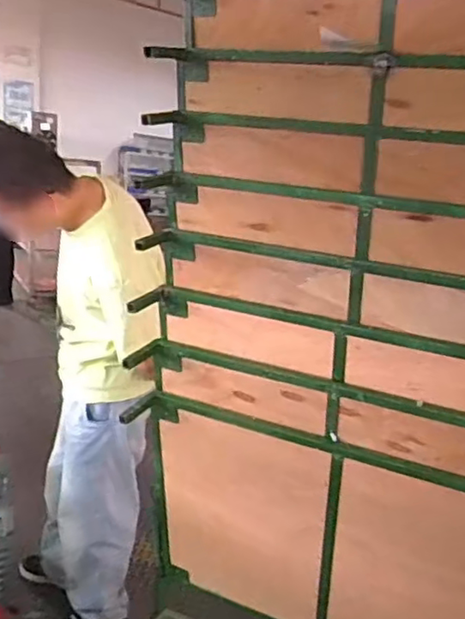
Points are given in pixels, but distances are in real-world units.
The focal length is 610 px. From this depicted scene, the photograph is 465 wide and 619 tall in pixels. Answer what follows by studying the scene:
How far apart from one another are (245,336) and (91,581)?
113.1cm

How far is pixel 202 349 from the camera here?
132.4 cm

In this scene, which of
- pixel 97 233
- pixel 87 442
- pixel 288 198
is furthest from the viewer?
pixel 87 442

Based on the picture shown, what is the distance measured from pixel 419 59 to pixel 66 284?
1.08 metres

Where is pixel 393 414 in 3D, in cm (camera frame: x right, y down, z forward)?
(30.5, 19.8, 112.6)

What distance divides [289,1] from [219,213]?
0.43m

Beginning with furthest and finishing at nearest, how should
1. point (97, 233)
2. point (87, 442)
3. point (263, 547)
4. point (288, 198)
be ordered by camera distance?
point (87, 442) → point (97, 233) → point (263, 547) → point (288, 198)

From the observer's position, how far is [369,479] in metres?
1.16

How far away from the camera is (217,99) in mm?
1253

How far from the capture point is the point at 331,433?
119.1 centimetres

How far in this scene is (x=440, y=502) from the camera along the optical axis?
3.524ft

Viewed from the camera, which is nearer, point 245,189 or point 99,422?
point 245,189

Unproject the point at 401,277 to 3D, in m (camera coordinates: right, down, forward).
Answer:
(0.309, -0.060, 1.086)

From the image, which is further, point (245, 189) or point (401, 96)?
point (245, 189)

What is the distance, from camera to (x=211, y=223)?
1.28 meters

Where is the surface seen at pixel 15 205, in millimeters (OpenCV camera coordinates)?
(-506, -247, 1500)

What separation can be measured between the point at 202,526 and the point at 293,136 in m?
0.92

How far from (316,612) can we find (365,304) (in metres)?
0.72

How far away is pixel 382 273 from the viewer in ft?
3.63

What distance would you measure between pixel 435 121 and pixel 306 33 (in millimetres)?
311

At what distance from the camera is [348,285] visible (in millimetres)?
1158

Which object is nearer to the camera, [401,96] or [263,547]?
[401,96]

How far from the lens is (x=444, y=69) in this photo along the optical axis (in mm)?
1071
